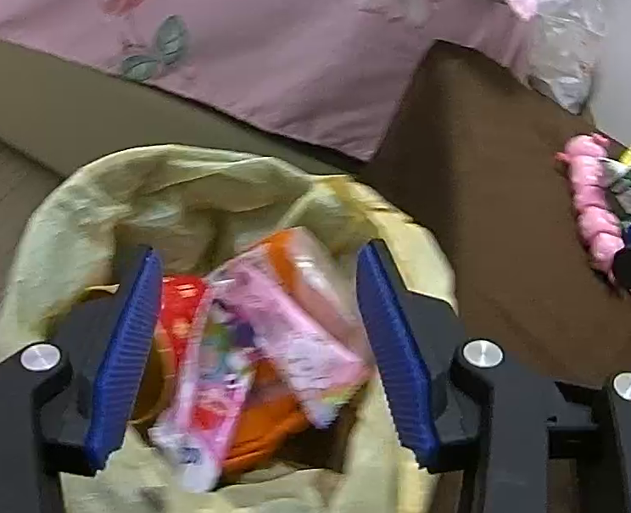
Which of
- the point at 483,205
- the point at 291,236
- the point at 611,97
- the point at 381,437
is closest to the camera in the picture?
the point at 381,437

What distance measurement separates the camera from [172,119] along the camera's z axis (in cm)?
63.8

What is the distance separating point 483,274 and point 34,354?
0.842 ft

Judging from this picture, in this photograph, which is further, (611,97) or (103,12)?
(611,97)

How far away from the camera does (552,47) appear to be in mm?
1596

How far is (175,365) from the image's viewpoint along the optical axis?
0.235m

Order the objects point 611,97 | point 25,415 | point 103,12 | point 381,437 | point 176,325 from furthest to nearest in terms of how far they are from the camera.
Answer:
point 611,97, point 103,12, point 176,325, point 381,437, point 25,415

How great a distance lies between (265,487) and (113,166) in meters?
0.180

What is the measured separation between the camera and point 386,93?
0.544m

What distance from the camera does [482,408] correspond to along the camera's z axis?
0.077 m

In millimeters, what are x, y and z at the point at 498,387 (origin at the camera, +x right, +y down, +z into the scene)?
(28, 21, 76)

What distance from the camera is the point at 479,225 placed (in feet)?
1.035

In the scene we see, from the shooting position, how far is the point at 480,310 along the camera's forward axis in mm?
272

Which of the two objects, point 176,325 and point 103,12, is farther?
point 103,12

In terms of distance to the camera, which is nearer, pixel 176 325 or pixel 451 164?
pixel 176 325

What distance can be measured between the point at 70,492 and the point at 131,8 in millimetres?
540

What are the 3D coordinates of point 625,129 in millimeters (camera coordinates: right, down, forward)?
(1030, -349, 1460)

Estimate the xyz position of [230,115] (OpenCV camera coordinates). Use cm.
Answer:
(-10.3, -17.0, 60.9)

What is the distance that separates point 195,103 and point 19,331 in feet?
1.569

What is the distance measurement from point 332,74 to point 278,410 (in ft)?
1.292

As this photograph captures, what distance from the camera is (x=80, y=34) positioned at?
1.877 feet

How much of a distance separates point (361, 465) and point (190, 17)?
50.3cm

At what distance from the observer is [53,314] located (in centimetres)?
21.2
